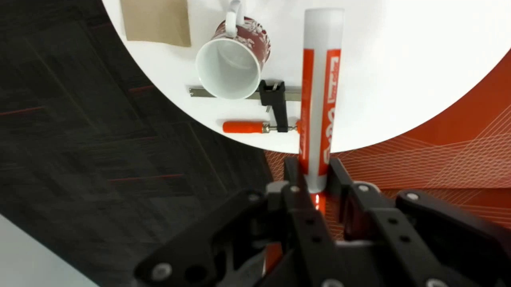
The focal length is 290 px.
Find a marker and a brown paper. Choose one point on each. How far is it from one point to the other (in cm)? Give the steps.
Marker: at (321, 103), depth ≈ 13.8 cm
Brown paper: at (156, 22), depth ≈ 46.3 cm
Offset in the image plane ≈ 25.9 cm
Depth offset = 46.3 - 13.8 = 32.5 cm
Distance = √(offset in the image plane² + depth offset²) = √(25.9² + 32.5²) = 41.6 cm
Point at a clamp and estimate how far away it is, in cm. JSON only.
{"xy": [275, 98], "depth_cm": 49.2}
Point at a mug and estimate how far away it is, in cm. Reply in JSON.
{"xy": [229, 69], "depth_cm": 46.0}
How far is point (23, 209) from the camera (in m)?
2.858
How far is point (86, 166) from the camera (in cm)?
218.1
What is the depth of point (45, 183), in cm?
245.0
